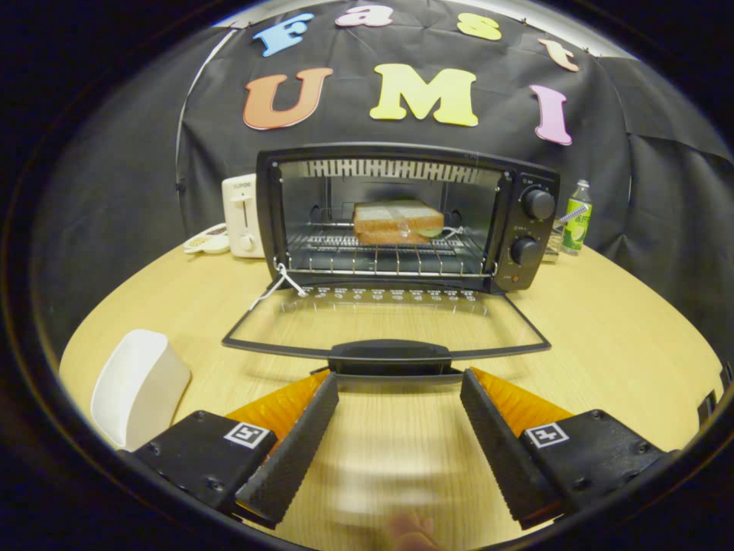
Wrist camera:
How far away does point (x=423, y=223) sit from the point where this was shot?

about 27.4cm

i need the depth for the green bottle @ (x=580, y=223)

about 41.1cm

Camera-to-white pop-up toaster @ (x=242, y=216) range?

about 36.8cm

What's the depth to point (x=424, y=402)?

about 16.0cm

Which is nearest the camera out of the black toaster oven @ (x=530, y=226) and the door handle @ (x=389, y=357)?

the door handle

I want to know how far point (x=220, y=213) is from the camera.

about 75.6cm

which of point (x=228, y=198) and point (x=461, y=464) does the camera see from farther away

point (x=228, y=198)

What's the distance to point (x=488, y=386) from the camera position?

about 11.1cm

